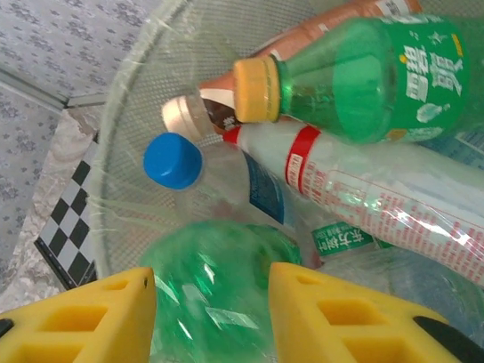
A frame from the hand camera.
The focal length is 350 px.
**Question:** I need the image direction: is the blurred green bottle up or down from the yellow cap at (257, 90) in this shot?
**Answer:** Down

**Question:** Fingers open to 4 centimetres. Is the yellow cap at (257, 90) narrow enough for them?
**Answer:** Yes

